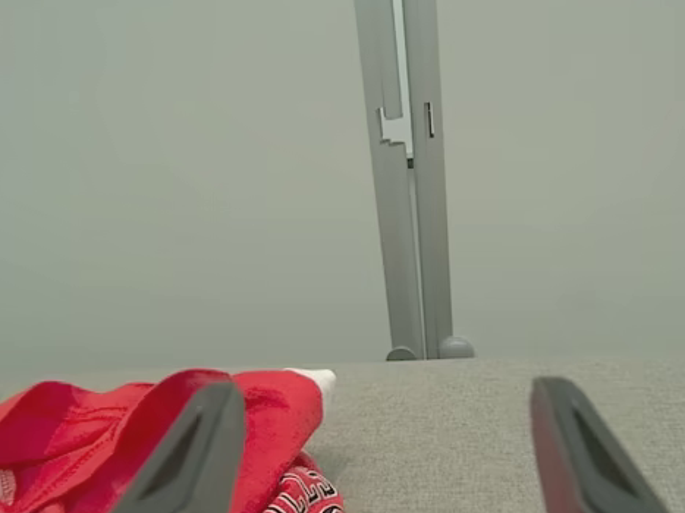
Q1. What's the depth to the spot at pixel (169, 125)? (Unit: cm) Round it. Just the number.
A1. 80

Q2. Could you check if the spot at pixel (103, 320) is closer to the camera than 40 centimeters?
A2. no

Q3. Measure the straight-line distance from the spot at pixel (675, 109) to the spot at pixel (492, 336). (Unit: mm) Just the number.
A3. 298

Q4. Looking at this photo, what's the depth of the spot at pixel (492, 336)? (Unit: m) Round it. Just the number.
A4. 0.82

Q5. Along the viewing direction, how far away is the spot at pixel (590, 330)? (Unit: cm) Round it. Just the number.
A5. 79

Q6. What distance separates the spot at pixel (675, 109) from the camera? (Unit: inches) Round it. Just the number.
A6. 28

